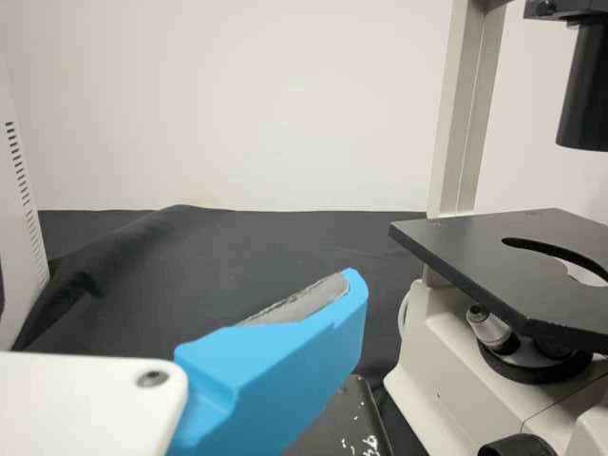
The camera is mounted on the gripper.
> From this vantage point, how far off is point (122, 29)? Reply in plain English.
It's 100.1 centimetres away.
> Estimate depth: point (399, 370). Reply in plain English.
46.7 centimetres from the camera.
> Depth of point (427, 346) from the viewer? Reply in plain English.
I'd say 41.0 centimetres.
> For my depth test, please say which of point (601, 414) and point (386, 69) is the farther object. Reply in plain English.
Point (386, 69) is more distant.
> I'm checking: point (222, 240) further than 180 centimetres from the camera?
Nope
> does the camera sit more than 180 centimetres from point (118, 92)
Nope
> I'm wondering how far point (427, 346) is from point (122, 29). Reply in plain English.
It's about 100.4 centimetres.
